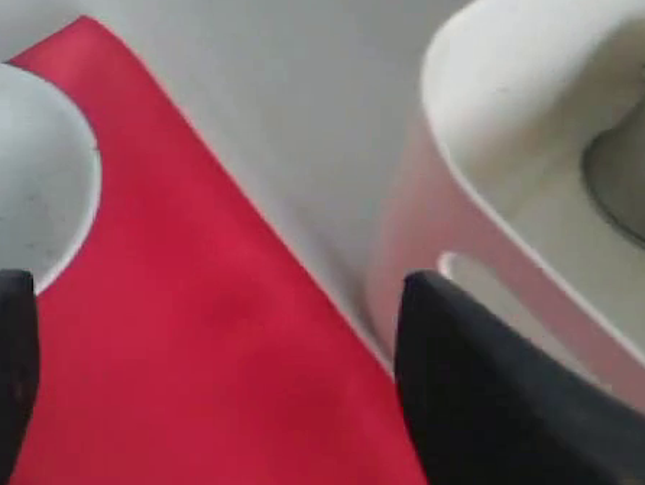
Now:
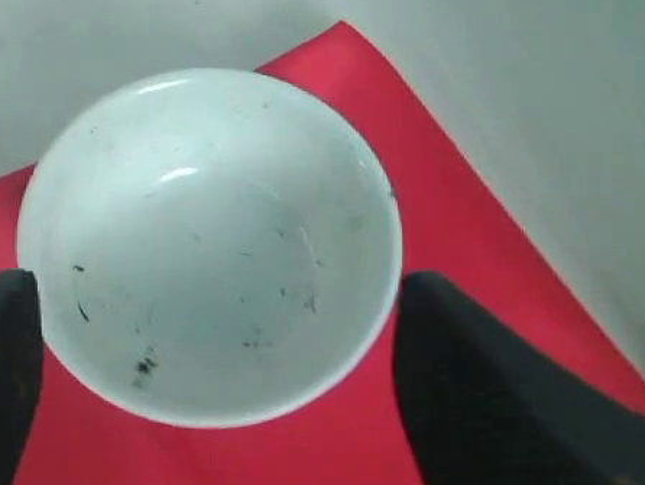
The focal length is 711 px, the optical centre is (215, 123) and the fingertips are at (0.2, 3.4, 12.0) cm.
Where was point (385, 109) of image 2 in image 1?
[122, 87]
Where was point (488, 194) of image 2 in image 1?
[204, 150]
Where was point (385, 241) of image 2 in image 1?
[90, 187]
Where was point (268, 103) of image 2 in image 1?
[0, 86]
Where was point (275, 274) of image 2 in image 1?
[25, 232]
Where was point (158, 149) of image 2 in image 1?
out of view
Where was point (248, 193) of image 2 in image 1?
[0, 167]
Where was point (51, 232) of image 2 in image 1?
out of view
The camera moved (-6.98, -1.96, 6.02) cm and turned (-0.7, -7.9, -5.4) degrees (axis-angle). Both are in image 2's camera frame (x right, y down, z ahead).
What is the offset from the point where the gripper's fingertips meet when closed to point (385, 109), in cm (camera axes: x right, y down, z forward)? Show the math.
Same point in image 1: (122, 87)
Lens distortion: small
With the camera's turn undone = (122, 87) rotated by (0.7, 7.9, 5.4) degrees = (225, 75)
Disparity in x = 225 − 385 = -160 px
Pixels from centre = 225 − 215 = 10 px
Depth = (focal length × move right − pixels from centre × move ahead) / disparity = (711 × (-6.98) − 10 × 6.02) / (-160) = (-4962.78 − 60.2) / (-160) = -5022.98 / (-160) = 31.4 cm
Right of the camera = (x − centre x) × depth / focal length = (385 − 215) × 31.4 / 711 = 7.5 cm
Down from the camera = (y − centre y) × depth / focal length = (109 − 123) × 31.4 / 711 = -0.6 cm
Offset = (right, down, depth) − fingertips = (7.5, -0.6, 31.4) − (0.2, 3.4, 12.0) = (7.3, -4.0, 19.4) cm
Is that point where the fingertips would close? no
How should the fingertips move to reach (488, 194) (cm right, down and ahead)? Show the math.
Same point in image 1: (204, 150)
Lens distortion: small
With the camera's turn undone = (204, 150) rotated by (0.7, 7.9, 5.4) degrees = (300, 145)
Disparity in x = 300 − 488 = -188 px
Pixels from centre = 300 − 215 = 85 px
Depth = (focal length × move right − pixels from centre × move ahead) / disparity = (711 × (-6.98) − 85 × 6.02) / (-188) = (-4962.78 − 511.7) / (-188) = -5474.48 / (-188) = 29.1 cm
Right of the camera = (x − centre x) × depth / focal length = (488 − 215) × 29.1 / 711 = 11.2 cm
Down from the camera = (y − centre y) × depth / focal length = (194 − 123) × 29.1 / 711 = 2.9 cm
Offset = (right, down, depth) − fingertips = (11.2, 2.9, 29.1) − (0.2, 3.4, 12.0) = (11.0, -0.5, 17.1) cm
Is that point where the fingertips would close? no
